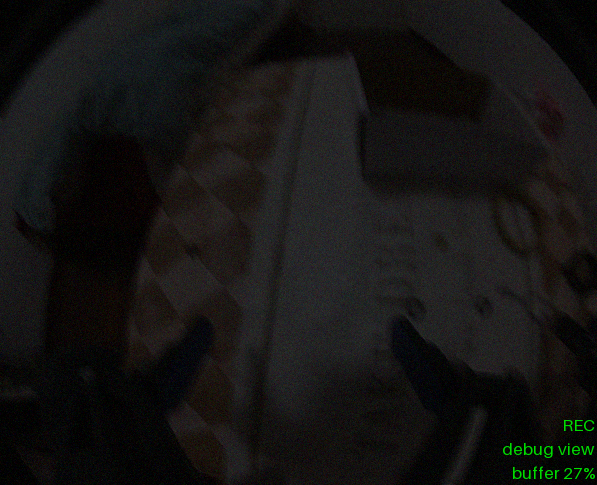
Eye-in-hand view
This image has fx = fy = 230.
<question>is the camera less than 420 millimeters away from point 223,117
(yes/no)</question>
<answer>yes</answer>
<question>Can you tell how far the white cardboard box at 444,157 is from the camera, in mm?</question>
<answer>143 millimeters</answer>
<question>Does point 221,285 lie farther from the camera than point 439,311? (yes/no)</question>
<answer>yes</answer>
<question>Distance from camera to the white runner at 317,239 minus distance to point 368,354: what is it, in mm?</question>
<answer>35 millimeters</answer>
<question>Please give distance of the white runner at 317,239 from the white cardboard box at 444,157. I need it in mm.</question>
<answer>123 millimeters</answer>
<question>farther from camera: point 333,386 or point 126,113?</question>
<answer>point 126,113</answer>
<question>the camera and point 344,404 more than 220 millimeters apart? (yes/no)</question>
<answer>no</answer>
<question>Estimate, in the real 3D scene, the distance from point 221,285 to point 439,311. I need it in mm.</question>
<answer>165 millimeters</answer>
